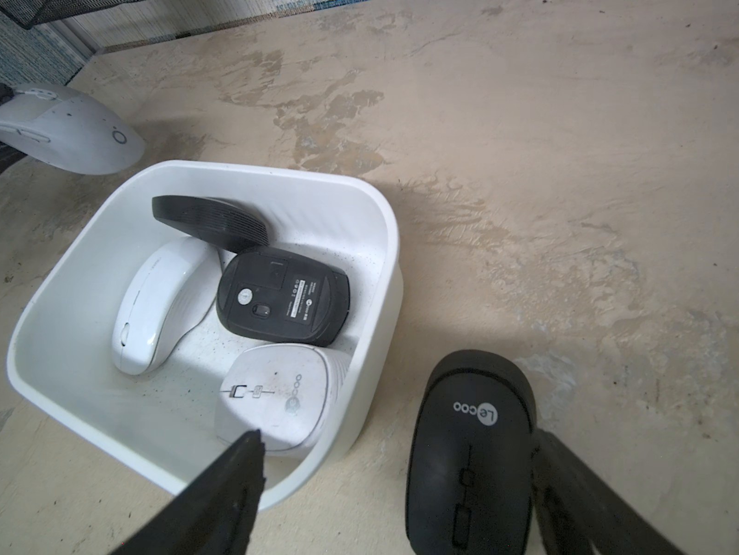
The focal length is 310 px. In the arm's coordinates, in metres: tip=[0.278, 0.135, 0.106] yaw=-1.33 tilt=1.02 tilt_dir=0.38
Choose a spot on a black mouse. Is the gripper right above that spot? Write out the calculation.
Black mouse: pixel (468, 498)
Spot straight below the gripper: (429, 462)
Gap right in the picture ≈ 0.016 m
Gap up in the picture ≈ -0.013 m
Picture right, in the arm's axes = (cos(yaw), sin(yaw)) = (cos(-1.33), sin(-1.33)) = (0.238, -0.971)
Picture up, in the arm's axes = (-sin(yaw), cos(yaw)) = (0.971, 0.238)
Move = gap right * picture right + gap up * picture up = 0.016 * (0.238, -0.971) + (-0.013) * (0.971, 0.238) = (-0.009, -0.019) m
New position = tip + move = (0.278, 0.135) + (-0.009, -0.019) = (0.269, 0.116) m
Length of the move = sqrt((-0.009)^2 + (-0.019)^2) = 0.021 m
Lined up (within 0.02 m)? 0.021 >= 0.02, so no
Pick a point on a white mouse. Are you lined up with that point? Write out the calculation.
White mouse: pixel (172, 290)
Spot straight below the gripper: (429, 462)
Gap right in the picture ≈ -0.189 m
Gap up in the picture ≈ 0.105 m
Picture right, in the arm's axes = (cos(yaw), sin(yaw)) = (cos(-1.33), sin(-1.33)) = (0.238, -0.971)
Picture up, in the arm's axes = (-sin(yaw), cos(yaw)) = (0.971, 0.238)
Move = gap right * picture right + gap up * picture up = -0.189 * (0.238, -0.971) + 0.105 * (0.971, 0.238) = (0.057, 0.209) m
New position = tip + move = (0.278, 0.135) + (0.057, 0.209) = (0.335, 0.344) m
Length of the move = sqrt(0.057^2 + 0.209^2) = 0.217 m
Lined up (within 0.02 m)? 0.217 >= 0.02, so no
